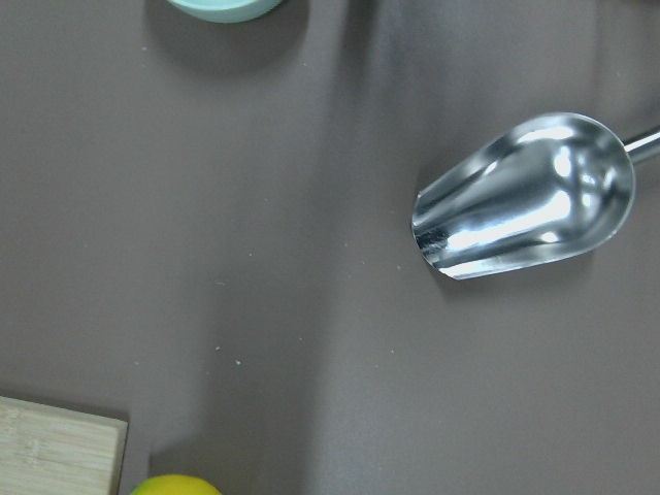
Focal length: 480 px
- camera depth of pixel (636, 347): 349 mm
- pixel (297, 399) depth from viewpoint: 362 mm
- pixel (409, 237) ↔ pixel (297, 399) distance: 150 mm
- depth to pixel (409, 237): 363 mm
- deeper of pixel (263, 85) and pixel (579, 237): pixel (263, 85)
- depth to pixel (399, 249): 363 mm
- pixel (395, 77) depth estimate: 370 mm
